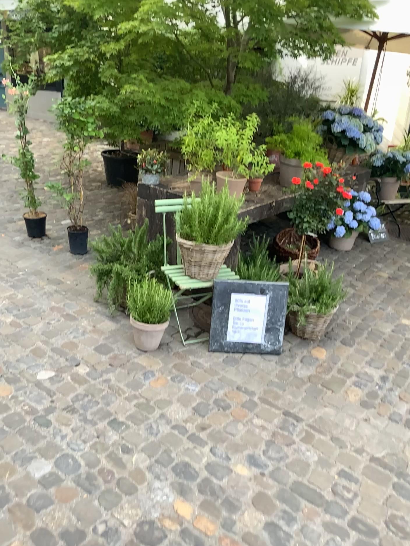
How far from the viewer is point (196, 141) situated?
10.4ft

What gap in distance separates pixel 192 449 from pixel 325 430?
68 centimetres

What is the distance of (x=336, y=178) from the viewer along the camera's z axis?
9.79ft

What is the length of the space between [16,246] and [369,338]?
9.74 ft

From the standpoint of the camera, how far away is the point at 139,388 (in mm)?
2388

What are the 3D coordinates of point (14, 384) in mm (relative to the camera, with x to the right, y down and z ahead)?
(-944, 552, 2316)

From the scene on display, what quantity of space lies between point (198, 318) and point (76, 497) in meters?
1.49

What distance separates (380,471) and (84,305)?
6.64 ft

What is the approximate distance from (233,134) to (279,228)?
1.47 metres

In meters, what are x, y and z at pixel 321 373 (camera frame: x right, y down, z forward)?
(0.68, 0.58, 2.71)

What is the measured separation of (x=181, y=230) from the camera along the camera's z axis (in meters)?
2.75

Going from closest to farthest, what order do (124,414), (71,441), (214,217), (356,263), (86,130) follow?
1. (71,441)
2. (124,414)
3. (214,217)
4. (86,130)
5. (356,263)

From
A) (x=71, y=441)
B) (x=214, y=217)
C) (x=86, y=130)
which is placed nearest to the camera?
(x=71, y=441)

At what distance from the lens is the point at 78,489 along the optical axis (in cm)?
179

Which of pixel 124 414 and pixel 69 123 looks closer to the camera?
pixel 124 414

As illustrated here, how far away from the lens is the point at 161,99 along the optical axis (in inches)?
141

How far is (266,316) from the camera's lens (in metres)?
2.82

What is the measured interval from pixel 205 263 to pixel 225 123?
1046mm

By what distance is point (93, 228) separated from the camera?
15.1 ft

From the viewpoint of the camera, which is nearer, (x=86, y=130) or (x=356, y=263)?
(x=86, y=130)

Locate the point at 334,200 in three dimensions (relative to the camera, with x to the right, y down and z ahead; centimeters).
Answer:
(85, -48, 305)

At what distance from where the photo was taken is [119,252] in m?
3.25

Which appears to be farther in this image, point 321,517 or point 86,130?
point 86,130
